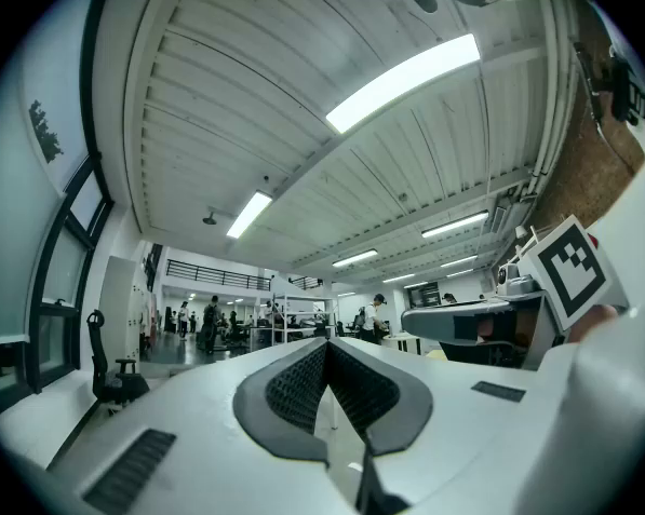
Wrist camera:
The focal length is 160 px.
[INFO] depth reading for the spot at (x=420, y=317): 14 cm
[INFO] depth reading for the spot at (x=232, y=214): 241 cm
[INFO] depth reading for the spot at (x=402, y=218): 271 cm
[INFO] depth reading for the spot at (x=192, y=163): 143 cm
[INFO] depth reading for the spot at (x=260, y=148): 144 cm
